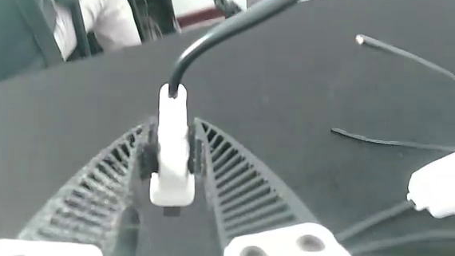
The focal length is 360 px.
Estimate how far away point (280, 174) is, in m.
0.28
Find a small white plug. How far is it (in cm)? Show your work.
Location: (173, 164)
Edge pixels: (172, 97), (172, 206)
Size in pixels = 206 − 97 = 109 px
Real size ≈ 4.1 cm
Distance = focal length × real size ÷ size in pixels = 360 × 4.1 ÷ 109 = 13.5 cm
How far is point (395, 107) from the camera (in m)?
0.31
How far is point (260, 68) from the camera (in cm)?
38.3
